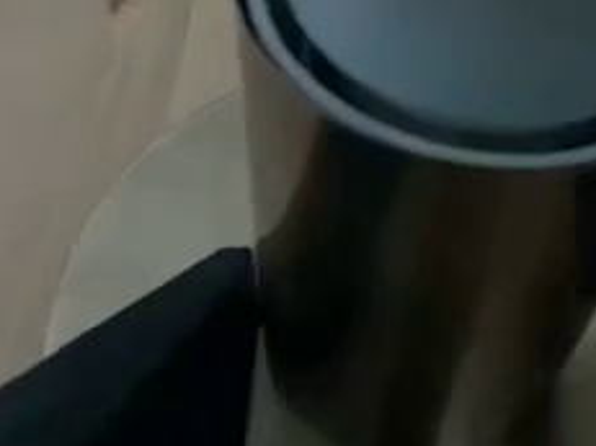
Input: I want the one farther from the camera, pixel column 81, row 83 or pixel column 416, row 336.
Output: That would be pixel column 81, row 83.
Input: From the camera, how far is pixel column 3, row 63?
Output: 15.4 cm from the camera.
Input: How far into the scene is pixel column 385, row 341, counting from the camera?
Output: Pixel column 385, row 341 sits about 8.5 cm away.
Input: Tell me the distance between the camera and pixel column 561, row 186.
Output: That's 6.1 cm.
Input: Which is nearer to the camera, would you say: pixel column 303, row 354 or pixel column 122, row 357?
Output: Pixel column 122, row 357, it seems.
Input: Estimate the distance that separates pixel column 385, row 341 and pixel column 81, row 83.
Output: The distance is about 8.9 cm.
Input: Compute the norm of the vector from pixel column 561, row 186 to pixel column 122, row 357.
Output: Roughly 4.1 cm in a straight line.
